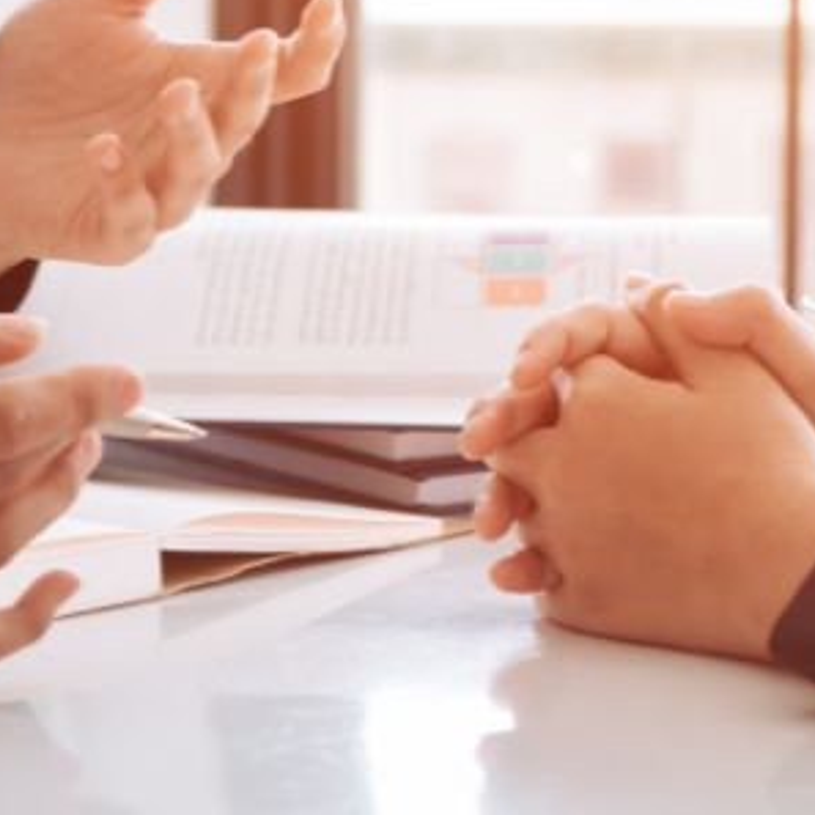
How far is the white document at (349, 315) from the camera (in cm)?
157.7
